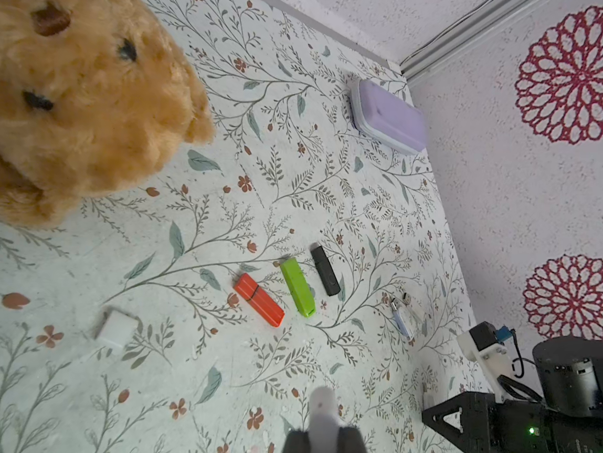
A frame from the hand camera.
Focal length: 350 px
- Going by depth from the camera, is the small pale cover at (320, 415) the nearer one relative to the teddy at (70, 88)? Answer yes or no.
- yes
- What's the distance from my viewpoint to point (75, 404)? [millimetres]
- 213 mm
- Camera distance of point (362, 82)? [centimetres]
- 52.6 cm
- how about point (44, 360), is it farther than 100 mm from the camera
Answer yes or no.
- yes
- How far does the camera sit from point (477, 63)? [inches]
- 28.3 in
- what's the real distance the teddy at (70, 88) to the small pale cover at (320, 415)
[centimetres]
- 18.4 cm
